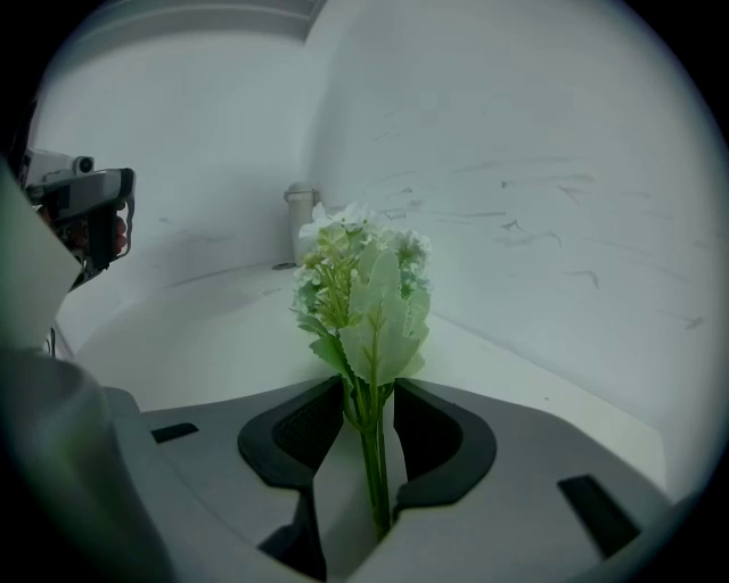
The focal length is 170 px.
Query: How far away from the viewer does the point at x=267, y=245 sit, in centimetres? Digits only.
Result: 48.0
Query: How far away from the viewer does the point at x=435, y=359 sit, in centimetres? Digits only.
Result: 15.3
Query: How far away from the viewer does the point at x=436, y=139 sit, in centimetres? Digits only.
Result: 14.1
